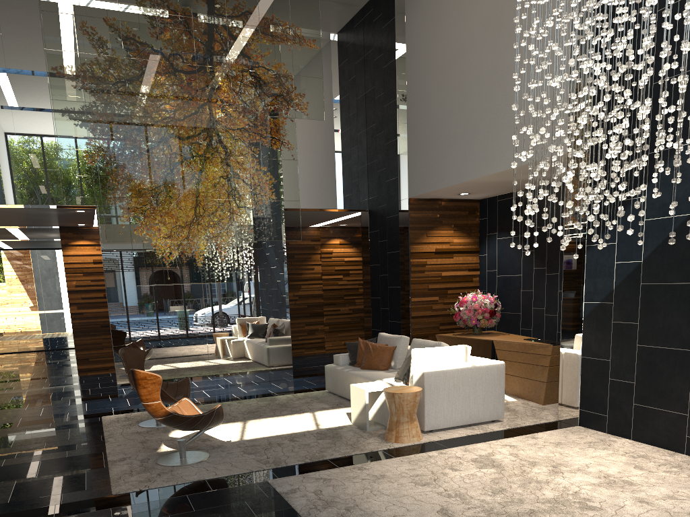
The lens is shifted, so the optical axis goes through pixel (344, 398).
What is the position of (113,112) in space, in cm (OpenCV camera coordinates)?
(-295, -363, 739)

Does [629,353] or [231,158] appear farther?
[231,158]

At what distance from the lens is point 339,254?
13001mm

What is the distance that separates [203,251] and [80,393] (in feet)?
10.7

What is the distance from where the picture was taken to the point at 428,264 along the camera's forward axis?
29.8 feet

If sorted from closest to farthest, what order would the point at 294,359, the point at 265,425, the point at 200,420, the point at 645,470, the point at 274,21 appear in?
the point at 645,470, the point at 200,420, the point at 265,425, the point at 274,21, the point at 294,359

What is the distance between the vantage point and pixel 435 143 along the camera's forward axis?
7959 millimetres

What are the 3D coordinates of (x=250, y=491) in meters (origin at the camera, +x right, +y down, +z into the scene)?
(-0.75, 0.74, 4.60)

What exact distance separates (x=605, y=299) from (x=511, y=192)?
11.7 ft

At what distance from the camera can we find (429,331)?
30.5ft

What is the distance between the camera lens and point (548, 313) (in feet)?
26.8

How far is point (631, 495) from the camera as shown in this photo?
13.8 feet

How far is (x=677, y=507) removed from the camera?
395cm

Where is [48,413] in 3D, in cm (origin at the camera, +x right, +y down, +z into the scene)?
(-402, 21, 788)

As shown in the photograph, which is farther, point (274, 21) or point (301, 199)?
point (301, 199)

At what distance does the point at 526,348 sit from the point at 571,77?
12.6 feet

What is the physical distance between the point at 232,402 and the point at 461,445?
3.65 meters

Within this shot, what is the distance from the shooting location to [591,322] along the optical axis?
5848 millimetres

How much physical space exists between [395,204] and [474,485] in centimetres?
596

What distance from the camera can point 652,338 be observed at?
17.2 ft

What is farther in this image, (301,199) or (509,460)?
(301,199)

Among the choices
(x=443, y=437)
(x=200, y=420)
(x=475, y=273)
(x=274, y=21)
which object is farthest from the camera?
(x=475, y=273)

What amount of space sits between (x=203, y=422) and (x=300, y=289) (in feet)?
25.9
